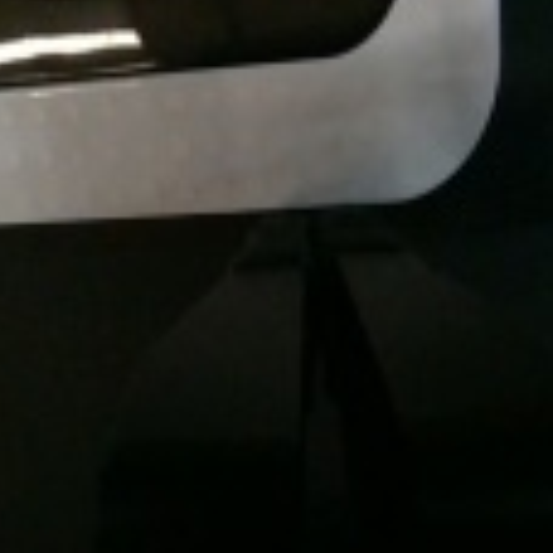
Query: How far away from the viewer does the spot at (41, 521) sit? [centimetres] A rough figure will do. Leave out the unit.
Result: 20
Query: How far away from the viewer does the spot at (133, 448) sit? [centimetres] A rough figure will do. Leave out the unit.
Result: 8
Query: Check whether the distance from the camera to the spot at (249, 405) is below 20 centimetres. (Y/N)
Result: Y
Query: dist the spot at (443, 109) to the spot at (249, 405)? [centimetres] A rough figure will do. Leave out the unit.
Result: 8
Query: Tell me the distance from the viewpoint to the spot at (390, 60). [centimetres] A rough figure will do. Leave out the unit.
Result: 14
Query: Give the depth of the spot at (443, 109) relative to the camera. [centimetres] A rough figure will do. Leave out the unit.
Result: 14
